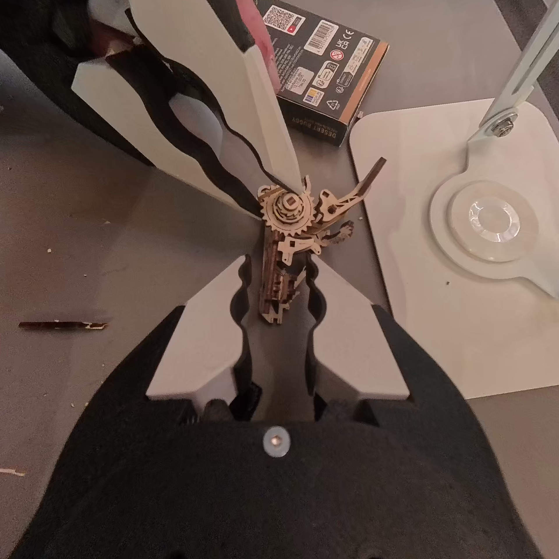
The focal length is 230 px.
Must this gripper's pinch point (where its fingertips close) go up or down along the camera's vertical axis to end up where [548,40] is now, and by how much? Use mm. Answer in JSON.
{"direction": "up", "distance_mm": 113}

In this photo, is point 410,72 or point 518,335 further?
point 410,72

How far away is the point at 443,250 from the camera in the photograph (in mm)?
168

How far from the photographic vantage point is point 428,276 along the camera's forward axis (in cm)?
16.8

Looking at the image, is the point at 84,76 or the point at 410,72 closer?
the point at 84,76

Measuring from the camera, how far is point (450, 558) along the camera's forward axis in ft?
0.119

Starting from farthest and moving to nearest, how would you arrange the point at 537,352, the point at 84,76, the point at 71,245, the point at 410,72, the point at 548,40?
the point at 410,72 > the point at 71,245 > the point at 537,352 > the point at 548,40 > the point at 84,76

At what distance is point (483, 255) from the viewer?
16.3 centimetres

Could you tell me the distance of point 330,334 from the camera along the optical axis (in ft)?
0.263

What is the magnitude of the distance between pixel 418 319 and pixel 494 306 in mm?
54

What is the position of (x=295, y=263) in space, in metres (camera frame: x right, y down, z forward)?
(0.012, -0.011, 0.173)

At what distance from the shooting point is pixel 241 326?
0.495 feet

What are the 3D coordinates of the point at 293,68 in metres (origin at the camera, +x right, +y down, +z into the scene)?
(0.011, -0.166, 0.184)

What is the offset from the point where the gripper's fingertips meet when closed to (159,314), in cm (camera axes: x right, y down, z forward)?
(-8.5, 4.0, 1.3)

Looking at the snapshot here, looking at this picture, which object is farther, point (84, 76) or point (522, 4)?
point (522, 4)

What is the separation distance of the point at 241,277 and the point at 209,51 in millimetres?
88

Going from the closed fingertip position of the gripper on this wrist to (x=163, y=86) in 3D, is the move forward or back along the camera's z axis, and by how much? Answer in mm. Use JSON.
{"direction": "back", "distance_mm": 36}

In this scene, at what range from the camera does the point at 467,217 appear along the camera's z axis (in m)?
0.169

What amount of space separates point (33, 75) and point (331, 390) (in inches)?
6.83

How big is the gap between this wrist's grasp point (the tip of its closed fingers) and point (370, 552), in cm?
13.0

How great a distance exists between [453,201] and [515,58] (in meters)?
0.182

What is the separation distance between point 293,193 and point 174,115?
71 millimetres

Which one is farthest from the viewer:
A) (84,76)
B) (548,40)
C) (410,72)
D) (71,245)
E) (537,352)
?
(410,72)

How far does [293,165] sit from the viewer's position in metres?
0.120

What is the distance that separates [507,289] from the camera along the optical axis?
164mm

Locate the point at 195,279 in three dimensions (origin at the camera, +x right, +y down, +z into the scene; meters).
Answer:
(-0.062, 0.000, 0.172)

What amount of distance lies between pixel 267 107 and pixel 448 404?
0.398ft
